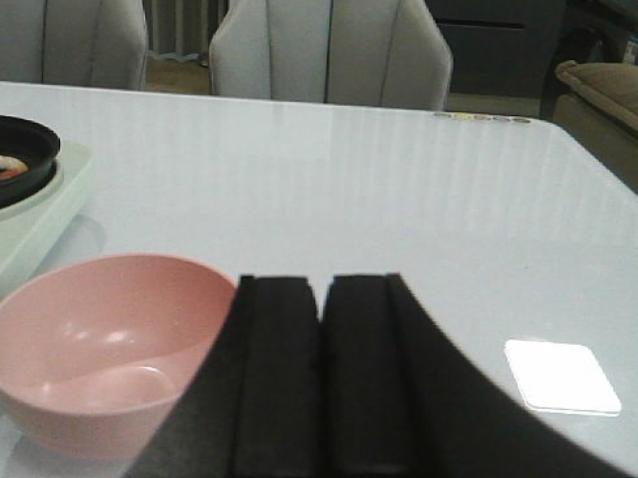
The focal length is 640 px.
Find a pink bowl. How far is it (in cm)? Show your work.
Location: (90, 353)
Edge pixels: (30, 437), (151, 255)
Size in pixels = sqrt((151 - 30)^2 + (437 - 255)^2) = 219 px
True size: about 12.2 cm
Depth = focal length * true size / size in pixels = 640 * 12.2 / 219 = 35.7 cm
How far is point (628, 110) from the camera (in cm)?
137.6
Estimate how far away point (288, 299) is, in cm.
10.2
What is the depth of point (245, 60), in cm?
126.9
